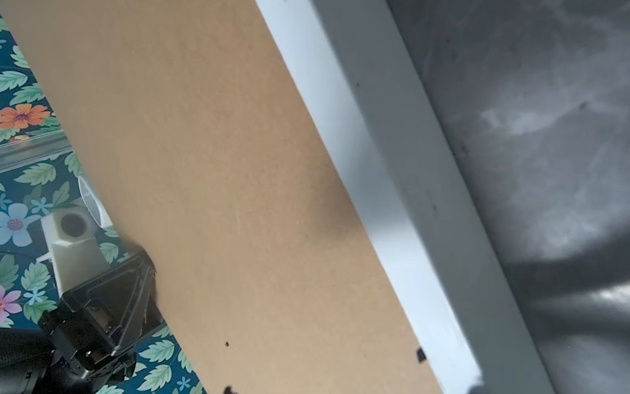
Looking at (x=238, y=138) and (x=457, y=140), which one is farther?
(x=238, y=138)

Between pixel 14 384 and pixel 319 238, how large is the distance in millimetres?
348

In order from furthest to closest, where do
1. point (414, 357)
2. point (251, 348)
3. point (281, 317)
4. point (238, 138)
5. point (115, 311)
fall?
point (115, 311), point (251, 348), point (281, 317), point (238, 138), point (414, 357)

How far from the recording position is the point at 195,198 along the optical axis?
183mm

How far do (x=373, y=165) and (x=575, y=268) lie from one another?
5.6 centimetres

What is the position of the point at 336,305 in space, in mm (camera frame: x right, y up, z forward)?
(9, -40, 127)

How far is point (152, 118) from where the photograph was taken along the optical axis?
0.185m

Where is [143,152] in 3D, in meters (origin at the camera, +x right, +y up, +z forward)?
(-0.104, 0.025, 0.219)

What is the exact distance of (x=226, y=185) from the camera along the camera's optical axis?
0.151 meters

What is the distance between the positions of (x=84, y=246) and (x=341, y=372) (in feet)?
0.990

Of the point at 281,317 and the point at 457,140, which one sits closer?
the point at 457,140

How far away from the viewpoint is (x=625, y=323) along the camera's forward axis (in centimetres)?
7.2

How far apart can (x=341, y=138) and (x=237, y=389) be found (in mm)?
257

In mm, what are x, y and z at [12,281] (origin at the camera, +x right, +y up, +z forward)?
(-630, -170, 756)

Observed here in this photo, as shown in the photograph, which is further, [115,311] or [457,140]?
[115,311]

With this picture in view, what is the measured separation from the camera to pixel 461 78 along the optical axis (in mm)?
83

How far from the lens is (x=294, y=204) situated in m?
0.122

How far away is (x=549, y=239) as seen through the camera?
8.0 centimetres

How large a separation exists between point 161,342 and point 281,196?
0.856 meters

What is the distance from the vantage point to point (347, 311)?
0.409 feet

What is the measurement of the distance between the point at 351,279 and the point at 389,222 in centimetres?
3.9

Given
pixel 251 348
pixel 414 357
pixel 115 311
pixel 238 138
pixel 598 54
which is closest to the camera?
pixel 598 54

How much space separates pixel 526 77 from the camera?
2.84 inches
